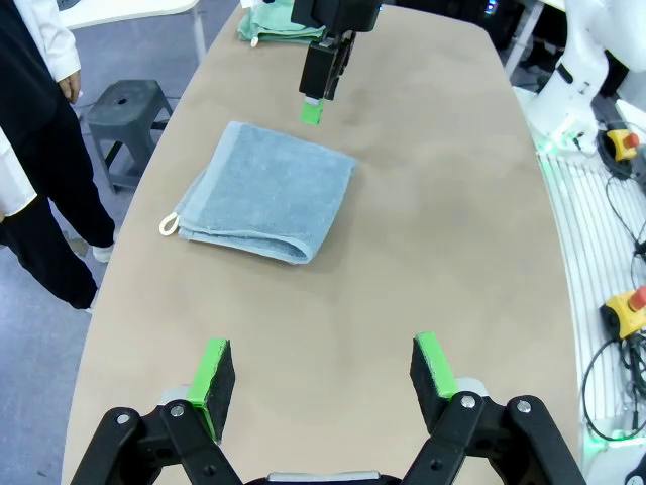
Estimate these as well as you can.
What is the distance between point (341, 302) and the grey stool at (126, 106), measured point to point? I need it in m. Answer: 1.249m
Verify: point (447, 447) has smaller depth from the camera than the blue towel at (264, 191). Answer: Yes
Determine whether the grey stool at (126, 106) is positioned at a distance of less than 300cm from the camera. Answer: Yes
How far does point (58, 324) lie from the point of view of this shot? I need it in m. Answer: 1.198m
